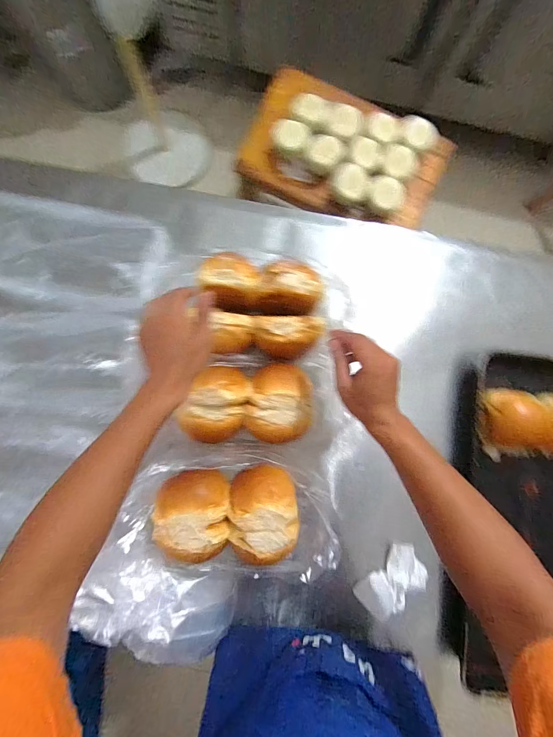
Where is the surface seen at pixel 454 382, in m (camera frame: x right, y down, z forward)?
(0.354, 0.027, 0.661)

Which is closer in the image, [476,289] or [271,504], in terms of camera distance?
[271,504]

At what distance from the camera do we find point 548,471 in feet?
2.054

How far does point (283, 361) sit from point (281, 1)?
142.4cm

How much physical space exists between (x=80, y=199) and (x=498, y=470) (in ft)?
3.201

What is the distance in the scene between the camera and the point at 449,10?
1070mm

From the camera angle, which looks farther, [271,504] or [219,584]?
[219,584]

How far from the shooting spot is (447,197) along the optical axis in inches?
60.20

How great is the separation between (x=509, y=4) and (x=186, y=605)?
1807 millimetres

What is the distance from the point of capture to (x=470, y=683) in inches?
21.42

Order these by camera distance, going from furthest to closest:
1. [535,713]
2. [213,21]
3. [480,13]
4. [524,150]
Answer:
[524,150] → [213,21] → [480,13] → [535,713]

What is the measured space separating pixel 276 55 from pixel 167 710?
2589mm

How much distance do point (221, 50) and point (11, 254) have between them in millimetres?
1235

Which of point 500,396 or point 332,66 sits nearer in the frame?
point 500,396

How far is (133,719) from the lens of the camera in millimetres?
1274

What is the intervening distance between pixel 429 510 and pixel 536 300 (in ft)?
1.753

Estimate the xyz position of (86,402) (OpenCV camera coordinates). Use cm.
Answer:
(-34.0, 6.0, 59.4)

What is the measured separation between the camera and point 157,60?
3.954 ft

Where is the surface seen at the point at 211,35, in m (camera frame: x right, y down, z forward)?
(-0.243, -1.242, 1.236)

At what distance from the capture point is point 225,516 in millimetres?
532

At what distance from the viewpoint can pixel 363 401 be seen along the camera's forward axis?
447 millimetres

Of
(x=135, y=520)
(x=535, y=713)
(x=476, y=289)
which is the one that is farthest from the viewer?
(x=476, y=289)

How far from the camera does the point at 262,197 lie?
1.042 meters
